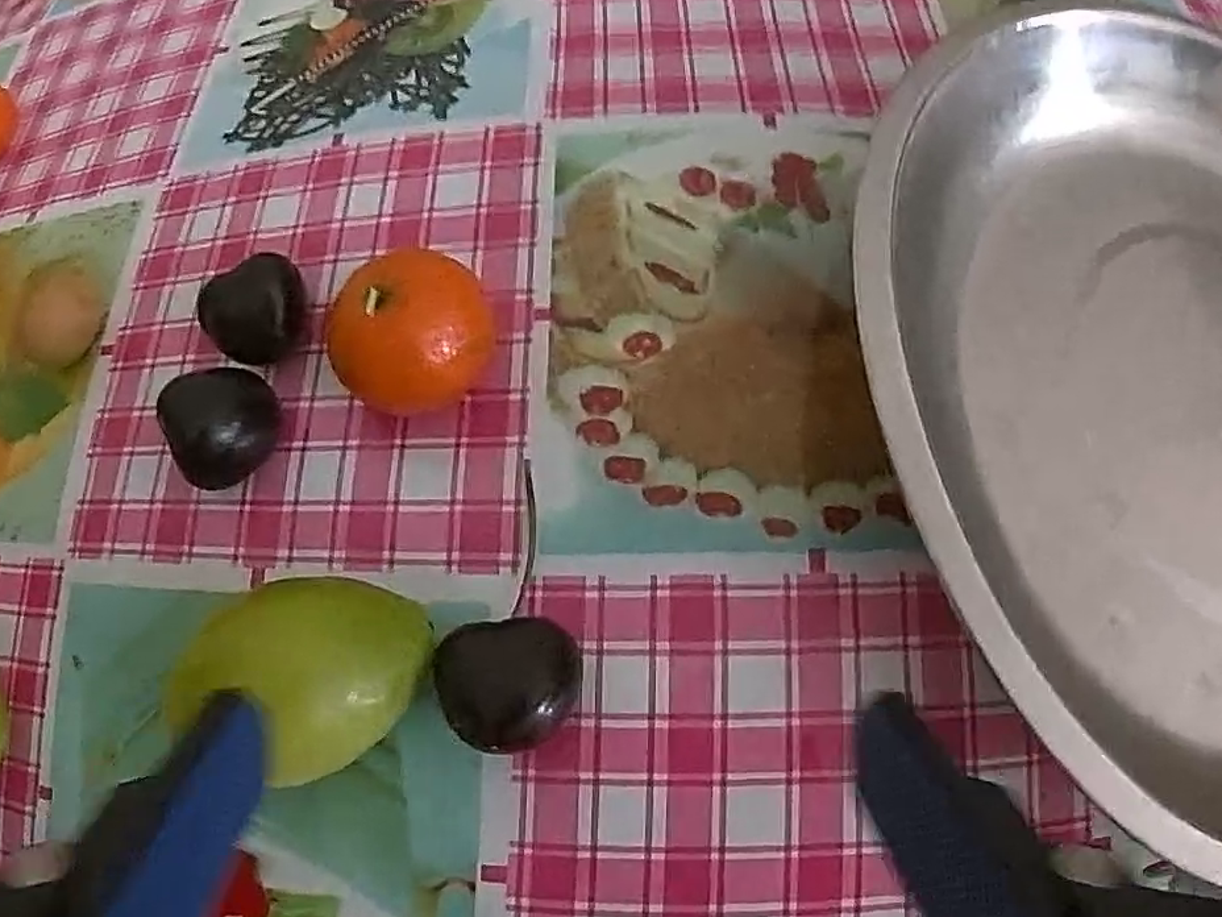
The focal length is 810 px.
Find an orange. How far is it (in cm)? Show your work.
Pixel: (407, 332)
Edges: (363, 402), (457, 261)
Size in the image = sqrt((457 - 363)**2 + (402 - 261)**2) = 169 px
Actual size ~ 3.5 cm
Depth = focal length * actual size / size in the image = 810 * 3.5 / 169 = 16.8 cm
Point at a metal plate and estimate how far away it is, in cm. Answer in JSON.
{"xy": [1189, 386], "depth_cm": 15.4}
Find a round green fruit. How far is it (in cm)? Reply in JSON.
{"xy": [327, 654], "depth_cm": 13.2}
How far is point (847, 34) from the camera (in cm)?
20.2
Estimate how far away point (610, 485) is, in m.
0.17
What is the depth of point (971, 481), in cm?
15.0
